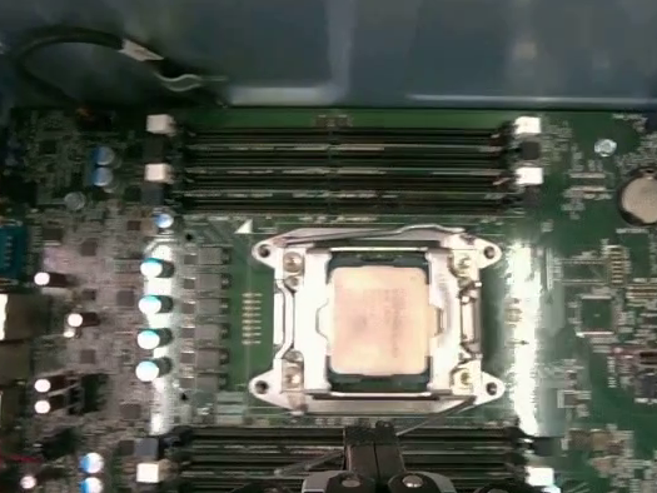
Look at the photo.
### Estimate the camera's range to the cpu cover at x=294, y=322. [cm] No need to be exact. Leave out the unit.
20

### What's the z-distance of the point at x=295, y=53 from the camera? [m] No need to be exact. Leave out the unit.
0.18

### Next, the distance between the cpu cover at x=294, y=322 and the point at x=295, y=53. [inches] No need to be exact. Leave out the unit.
4

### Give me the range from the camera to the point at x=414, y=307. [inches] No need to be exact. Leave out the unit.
8

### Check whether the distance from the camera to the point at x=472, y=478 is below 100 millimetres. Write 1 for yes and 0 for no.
0

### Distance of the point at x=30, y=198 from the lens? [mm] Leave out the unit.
210

